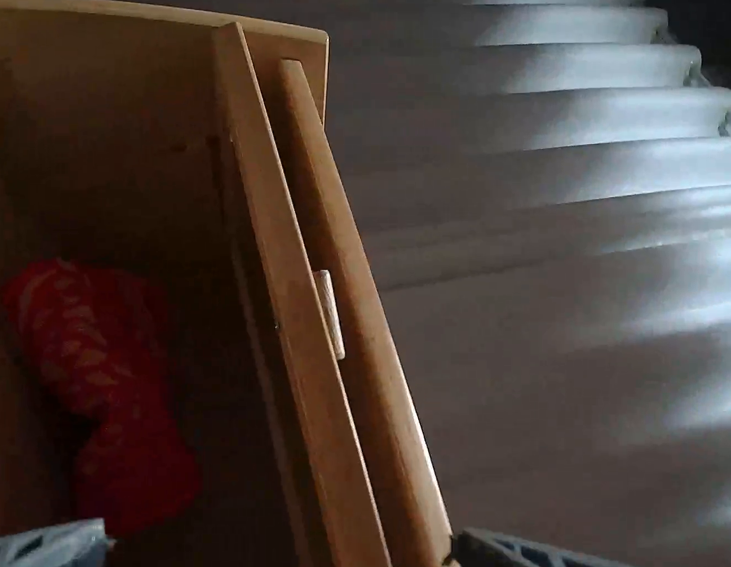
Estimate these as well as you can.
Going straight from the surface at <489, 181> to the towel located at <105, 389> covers 4.5 ft.
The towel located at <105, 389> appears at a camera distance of 0.9 ft.
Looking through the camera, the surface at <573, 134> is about 5.7 ft away.
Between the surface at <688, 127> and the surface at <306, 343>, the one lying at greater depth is the surface at <688, 127>.
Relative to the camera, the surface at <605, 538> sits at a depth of 3.6 ft.
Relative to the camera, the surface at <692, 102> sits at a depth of 6.5 ft.
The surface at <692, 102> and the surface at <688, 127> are 0.4 ft apart.
